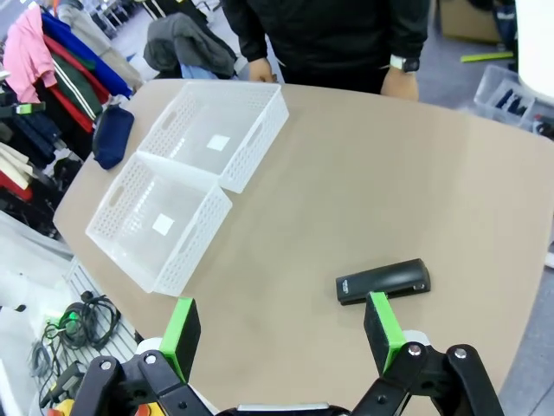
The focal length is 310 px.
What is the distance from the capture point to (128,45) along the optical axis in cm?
407.3

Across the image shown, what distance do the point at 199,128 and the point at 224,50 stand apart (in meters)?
1.67

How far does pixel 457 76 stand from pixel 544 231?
168.5cm

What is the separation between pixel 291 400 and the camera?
366 mm

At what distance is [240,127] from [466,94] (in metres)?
1.53

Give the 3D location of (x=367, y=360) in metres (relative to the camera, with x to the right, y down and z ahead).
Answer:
(0.113, 0.184, 0.355)

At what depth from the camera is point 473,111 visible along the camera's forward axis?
143.0 centimetres

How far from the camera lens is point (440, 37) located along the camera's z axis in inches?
69.63

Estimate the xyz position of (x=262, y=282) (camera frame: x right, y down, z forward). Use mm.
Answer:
(-23, 104, 465)

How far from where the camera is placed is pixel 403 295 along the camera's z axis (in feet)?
1.22

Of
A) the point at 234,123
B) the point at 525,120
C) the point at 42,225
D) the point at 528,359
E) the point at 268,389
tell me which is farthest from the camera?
the point at 42,225

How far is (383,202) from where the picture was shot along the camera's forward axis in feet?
1.46

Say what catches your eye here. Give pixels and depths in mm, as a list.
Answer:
- stapler (384,280): 353 mm

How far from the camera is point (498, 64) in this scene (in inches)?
58.23

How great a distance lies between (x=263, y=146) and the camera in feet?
1.87

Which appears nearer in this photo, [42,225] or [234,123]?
[234,123]

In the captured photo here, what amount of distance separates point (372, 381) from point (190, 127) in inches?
25.79

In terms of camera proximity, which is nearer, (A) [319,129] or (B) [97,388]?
(B) [97,388]
